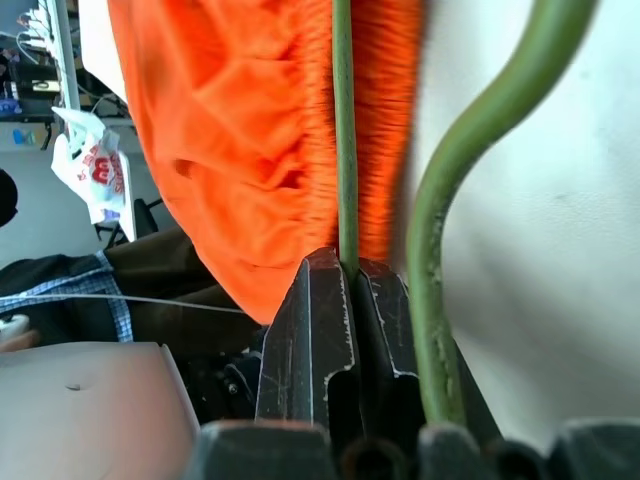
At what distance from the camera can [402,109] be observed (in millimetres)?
97

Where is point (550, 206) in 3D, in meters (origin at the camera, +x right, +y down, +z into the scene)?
(0.050, -0.007, 0.084)

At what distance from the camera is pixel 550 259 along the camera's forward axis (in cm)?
8.7

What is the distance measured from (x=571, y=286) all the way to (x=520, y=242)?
1.4cm

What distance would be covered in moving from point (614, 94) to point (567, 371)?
2.38 inches

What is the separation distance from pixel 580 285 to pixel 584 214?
0.016m

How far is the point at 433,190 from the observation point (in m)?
0.056

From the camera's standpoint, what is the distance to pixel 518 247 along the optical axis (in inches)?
3.61

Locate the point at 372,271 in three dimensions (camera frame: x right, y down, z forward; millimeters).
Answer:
(11, 6, 78)

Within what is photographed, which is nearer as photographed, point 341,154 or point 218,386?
point 341,154

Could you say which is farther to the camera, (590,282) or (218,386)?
(218,386)

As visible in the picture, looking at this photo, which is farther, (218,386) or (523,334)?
(218,386)

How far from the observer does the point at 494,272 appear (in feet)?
0.324

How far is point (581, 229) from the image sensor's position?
0.080 m

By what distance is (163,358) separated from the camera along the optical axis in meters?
0.300

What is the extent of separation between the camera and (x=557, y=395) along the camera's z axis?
93mm

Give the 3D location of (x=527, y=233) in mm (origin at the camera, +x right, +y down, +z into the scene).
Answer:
(48, -1, 89)

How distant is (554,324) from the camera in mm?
90

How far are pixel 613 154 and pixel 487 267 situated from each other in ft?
0.122

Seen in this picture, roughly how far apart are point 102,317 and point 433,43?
81.2 cm
